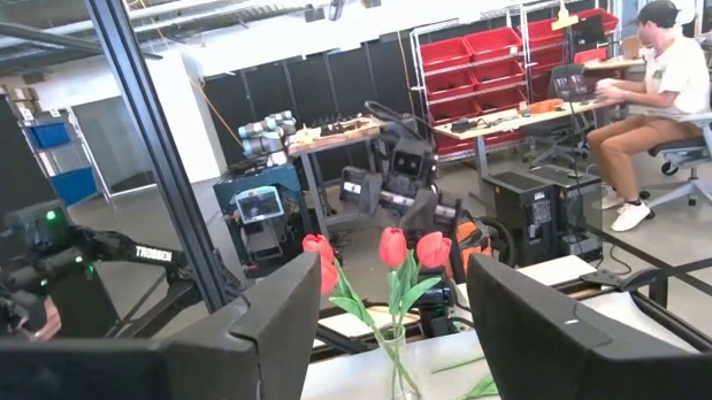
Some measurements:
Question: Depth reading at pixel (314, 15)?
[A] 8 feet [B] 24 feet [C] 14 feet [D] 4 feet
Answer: C

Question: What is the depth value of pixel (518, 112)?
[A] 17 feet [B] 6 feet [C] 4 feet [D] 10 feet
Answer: D

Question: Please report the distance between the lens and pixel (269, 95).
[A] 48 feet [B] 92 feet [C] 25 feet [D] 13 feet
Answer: D

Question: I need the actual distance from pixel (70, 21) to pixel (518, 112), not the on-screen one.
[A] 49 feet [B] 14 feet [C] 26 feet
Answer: B

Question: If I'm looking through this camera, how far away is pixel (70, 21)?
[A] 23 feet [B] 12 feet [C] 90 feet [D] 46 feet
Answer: B

